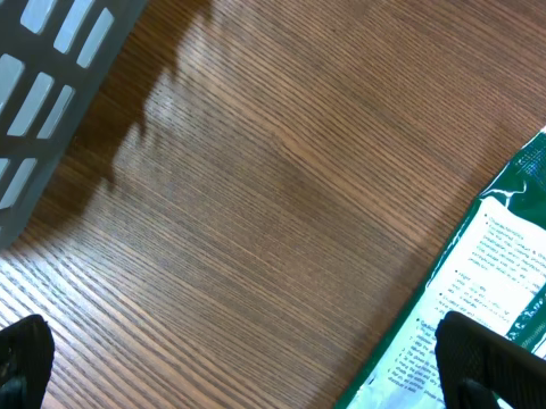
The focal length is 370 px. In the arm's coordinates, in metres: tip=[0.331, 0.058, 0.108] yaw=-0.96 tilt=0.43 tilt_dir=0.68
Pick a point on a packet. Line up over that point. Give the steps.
Packet: pixel (515, 274)
Going straight down, the gripper lands at: (251, 257)
Error right in the image: about 0.142 m
Error up in the image: about -0.005 m
Image right, in the arm's axes = (cos(yaw), sin(yaw)) = (cos(-0.96), sin(-0.96)) = (0.574, -0.819)
Image up, in the arm's axes = (-sin(yaw), cos(yaw)) = (0.819, 0.574)
Move = error right * image right + error up * image up = 0.142 * (0.574, -0.819) + (-0.005) * (0.819, 0.574) = (0.077, -0.119) m
Goal = tip + move = (0.331, 0.058) + (0.077, -0.119) = (0.408, -0.061) m
Length of the move = sqrt(0.077^2 + (-0.119)^2) = 0.142 m
Lined up before the move (within 0.02 m)? 0.142 >= 0.02, so no
